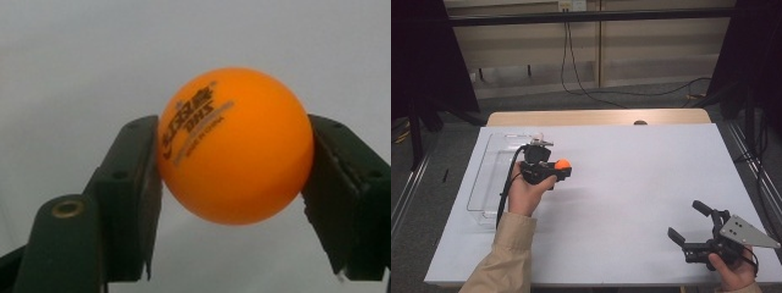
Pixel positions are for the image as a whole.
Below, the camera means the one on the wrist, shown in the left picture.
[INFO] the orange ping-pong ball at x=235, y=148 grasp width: 0.036 m
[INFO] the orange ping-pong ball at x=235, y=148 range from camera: 0.076 m
